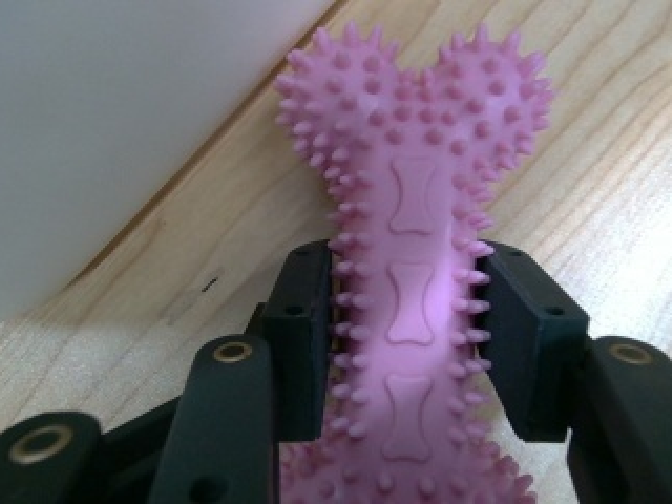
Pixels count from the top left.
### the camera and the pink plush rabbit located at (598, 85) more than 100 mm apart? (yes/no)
I can't answer that: there isn't a pink plush rabbit in the photo.

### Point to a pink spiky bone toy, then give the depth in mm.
(418, 261), 76 mm

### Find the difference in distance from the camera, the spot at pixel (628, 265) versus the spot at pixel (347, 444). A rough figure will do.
About 34 mm further away.

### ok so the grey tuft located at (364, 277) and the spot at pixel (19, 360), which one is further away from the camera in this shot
I can't see the grey tuft here.

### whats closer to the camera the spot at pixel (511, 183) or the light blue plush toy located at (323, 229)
I don't see a light blue plush toy.

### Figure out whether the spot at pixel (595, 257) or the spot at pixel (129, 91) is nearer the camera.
the spot at pixel (129, 91)

